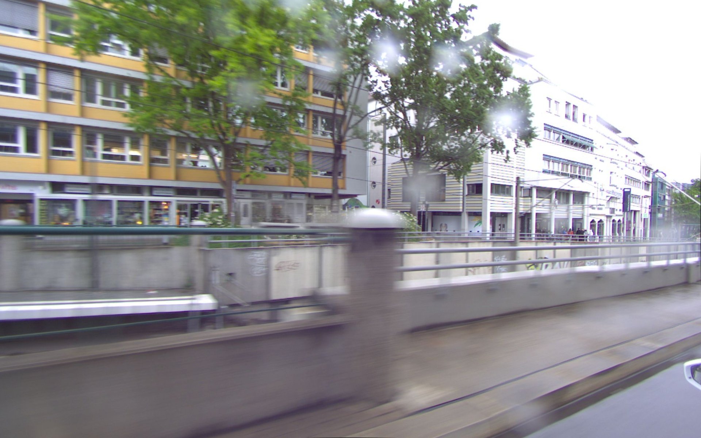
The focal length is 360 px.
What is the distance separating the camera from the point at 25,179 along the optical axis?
20998 millimetres

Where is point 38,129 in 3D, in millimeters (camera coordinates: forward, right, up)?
(21288, -18639, 5250)

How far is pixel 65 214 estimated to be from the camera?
23.0 m

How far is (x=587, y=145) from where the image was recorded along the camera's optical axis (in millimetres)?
47423

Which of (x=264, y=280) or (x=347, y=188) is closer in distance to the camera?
(x=264, y=280)

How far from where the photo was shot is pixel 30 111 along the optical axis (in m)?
20.6

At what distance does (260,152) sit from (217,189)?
6.02 metres

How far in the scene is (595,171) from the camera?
5310 centimetres

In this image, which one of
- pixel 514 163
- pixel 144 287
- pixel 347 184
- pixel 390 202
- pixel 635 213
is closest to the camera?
pixel 144 287

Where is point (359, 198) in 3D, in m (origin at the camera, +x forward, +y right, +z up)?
(53.95, 0.89, 3.37)

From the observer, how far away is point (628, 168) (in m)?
68.8

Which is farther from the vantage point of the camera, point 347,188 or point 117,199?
point 347,188

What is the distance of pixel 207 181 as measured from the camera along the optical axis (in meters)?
25.8

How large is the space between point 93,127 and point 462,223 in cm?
3343

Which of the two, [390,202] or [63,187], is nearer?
[63,187]

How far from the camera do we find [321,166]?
31243 mm

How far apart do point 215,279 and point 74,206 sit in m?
18.7

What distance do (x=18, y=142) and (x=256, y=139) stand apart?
1383 cm

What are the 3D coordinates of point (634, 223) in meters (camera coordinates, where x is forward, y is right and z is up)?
(75.20, 58.91, -0.37)

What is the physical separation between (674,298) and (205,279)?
1162cm

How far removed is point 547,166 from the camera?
41.9 m

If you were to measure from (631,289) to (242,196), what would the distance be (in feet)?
83.3

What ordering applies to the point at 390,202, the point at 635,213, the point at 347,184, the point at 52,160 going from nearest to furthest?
the point at 52,160 < the point at 347,184 < the point at 390,202 < the point at 635,213
